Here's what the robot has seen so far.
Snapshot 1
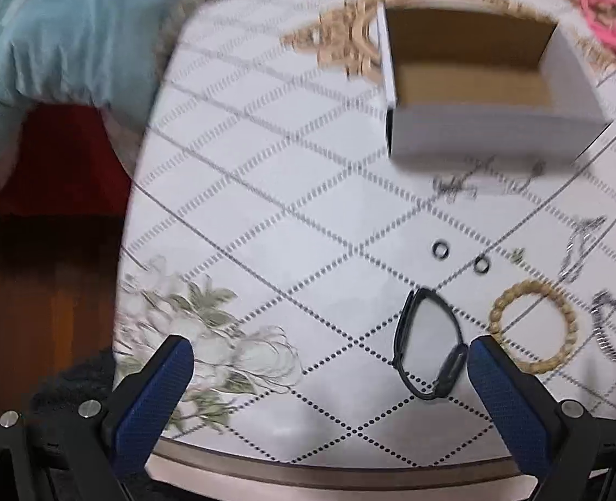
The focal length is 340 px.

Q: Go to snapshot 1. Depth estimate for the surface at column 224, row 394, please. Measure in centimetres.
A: 21.8 cm
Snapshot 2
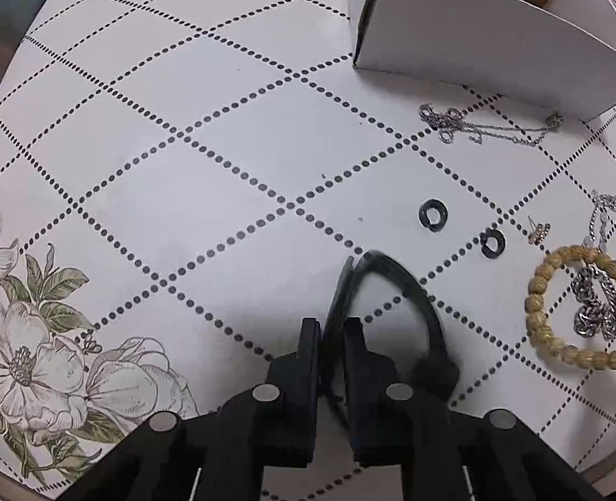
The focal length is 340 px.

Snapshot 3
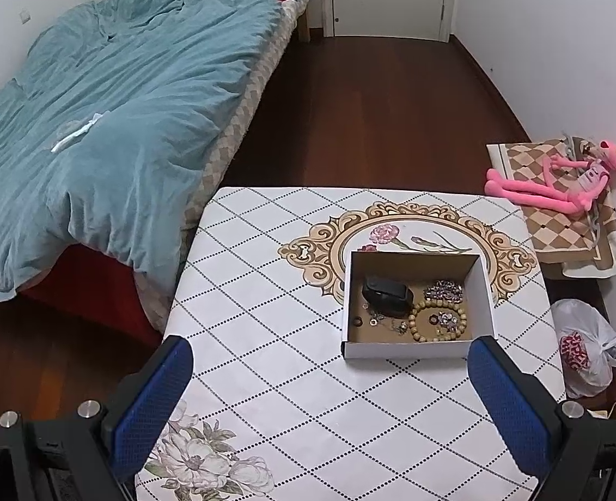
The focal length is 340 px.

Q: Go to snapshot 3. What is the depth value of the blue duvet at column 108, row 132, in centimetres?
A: 45.7 cm
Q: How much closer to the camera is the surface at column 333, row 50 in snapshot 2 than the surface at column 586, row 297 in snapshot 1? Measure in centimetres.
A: 2.9 cm
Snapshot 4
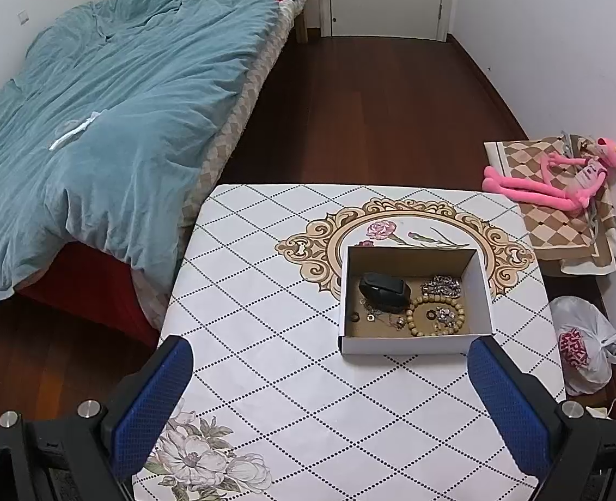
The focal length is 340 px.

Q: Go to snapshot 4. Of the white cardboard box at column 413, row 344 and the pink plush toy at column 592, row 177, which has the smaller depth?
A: the white cardboard box
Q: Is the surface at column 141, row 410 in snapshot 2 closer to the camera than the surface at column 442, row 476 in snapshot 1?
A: yes
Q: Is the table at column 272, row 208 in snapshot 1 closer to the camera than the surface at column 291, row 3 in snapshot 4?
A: yes
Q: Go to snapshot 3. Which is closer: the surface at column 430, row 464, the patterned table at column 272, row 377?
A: the surface at column 430, row 464
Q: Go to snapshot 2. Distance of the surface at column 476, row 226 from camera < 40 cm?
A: yes
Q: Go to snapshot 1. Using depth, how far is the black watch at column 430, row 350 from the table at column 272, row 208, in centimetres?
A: 14.8 cm
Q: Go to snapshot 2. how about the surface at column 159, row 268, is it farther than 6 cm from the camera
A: yes
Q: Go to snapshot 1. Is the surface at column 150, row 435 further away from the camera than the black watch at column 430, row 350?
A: no
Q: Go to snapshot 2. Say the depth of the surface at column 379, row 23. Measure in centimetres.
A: 12.2 cm
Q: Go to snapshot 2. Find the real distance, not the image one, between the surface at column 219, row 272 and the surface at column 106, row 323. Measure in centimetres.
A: 5.9 cm
